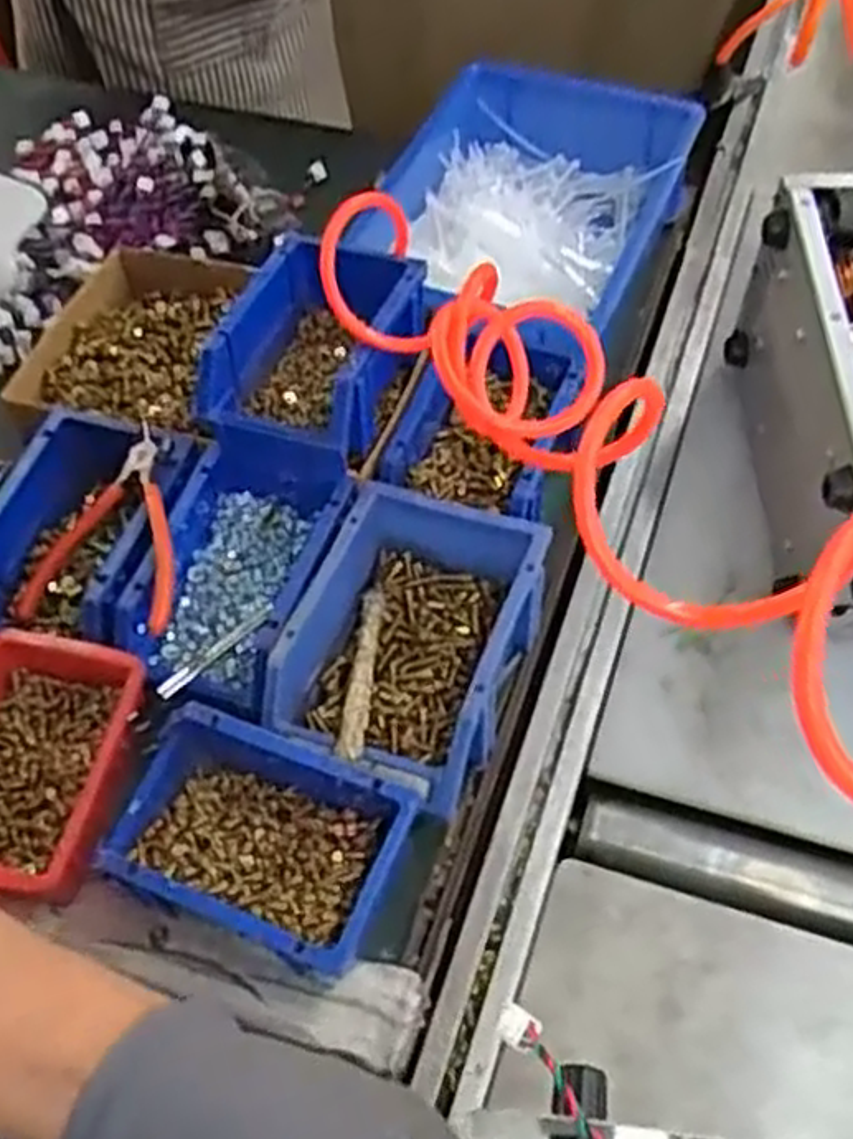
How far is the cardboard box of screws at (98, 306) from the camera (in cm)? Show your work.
Endpoints: (15, 416), (247, 267)
True span ≈ 20.4 cm
Span in pixels = √((247 - 15)² + (416 - 267)²) = 276 px
Focal length ≈ 1080 px
Distance = focal length × true span / span in pixels = 1080 × 20.4 / 276 = 79.8 cm
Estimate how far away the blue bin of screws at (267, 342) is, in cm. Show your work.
Endpoints: (391, 253), (344, 461)
True span ≈ 14.1 cm
Span in pixels = √((391 - 344)² + (461 - 253)²) = 213 px
Distance = focal length × true span / span in pixels = 1080 × 14.1 / 213 = 71.5 cm
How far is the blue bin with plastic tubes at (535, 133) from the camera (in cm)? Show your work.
Endpoints: (393, 163), (637, 336)
True span ≈ 23.7 cm
Span in pixels = √((637 - 393)² + (336 - 163)²) = 299 px
Distance = focal length × true span / span in pixels = 1080 × 23.7 / 299 = 85.6 cm
